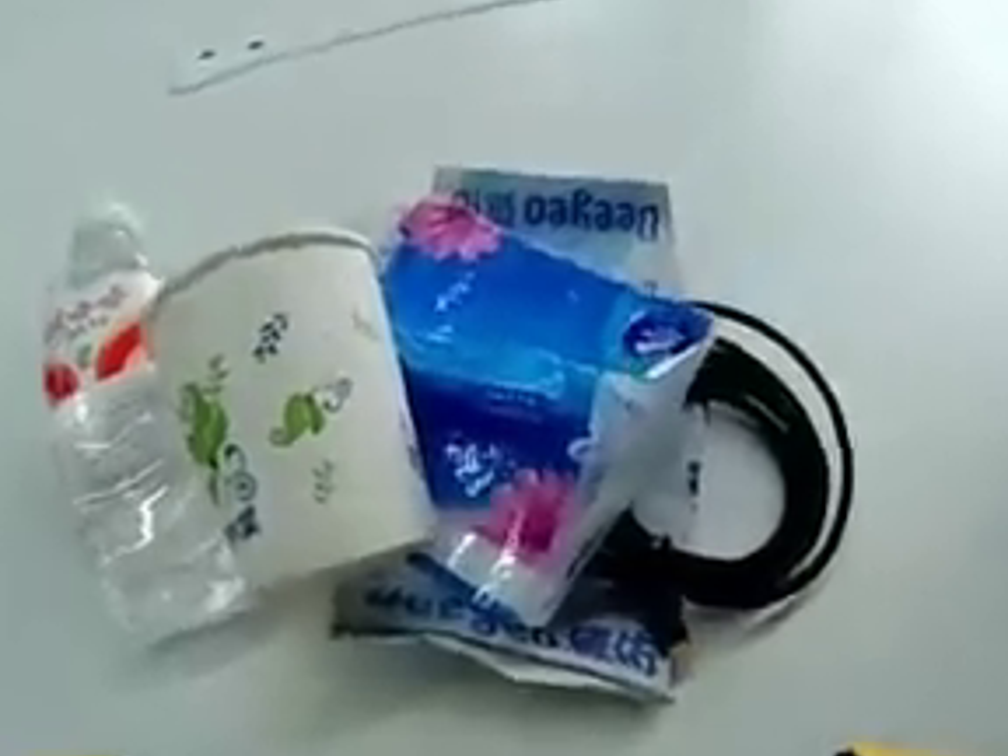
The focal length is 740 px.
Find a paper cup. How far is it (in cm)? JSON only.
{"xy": [271, 341], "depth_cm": 16.9}
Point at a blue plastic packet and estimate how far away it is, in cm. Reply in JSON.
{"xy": [551, 369], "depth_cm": 18.8}
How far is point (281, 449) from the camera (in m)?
0.166
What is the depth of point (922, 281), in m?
0.315
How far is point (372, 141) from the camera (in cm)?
35.4
